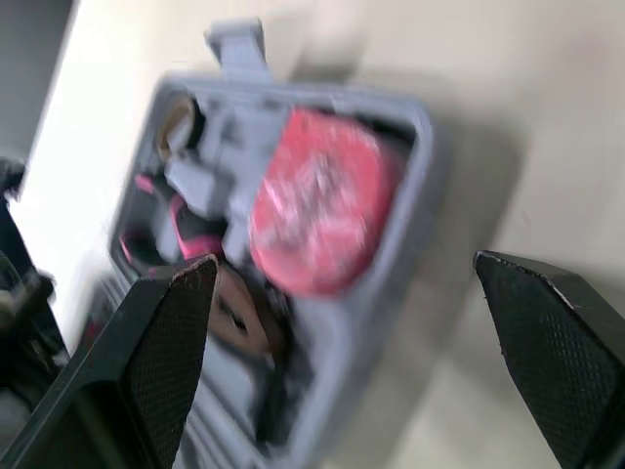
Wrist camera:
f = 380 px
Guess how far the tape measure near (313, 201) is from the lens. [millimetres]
Estimated at 119 millimetres.

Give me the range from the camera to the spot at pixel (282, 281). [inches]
Approximately 4.9 inches.

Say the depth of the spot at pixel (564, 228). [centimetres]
The camera is 8.9 centimetres from the spot at pixel (564, 228).

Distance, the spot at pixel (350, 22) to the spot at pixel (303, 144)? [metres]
Around 0.058 metres.

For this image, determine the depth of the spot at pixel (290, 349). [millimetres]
I'd say 136 millimetres.

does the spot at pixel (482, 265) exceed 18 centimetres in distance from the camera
No.

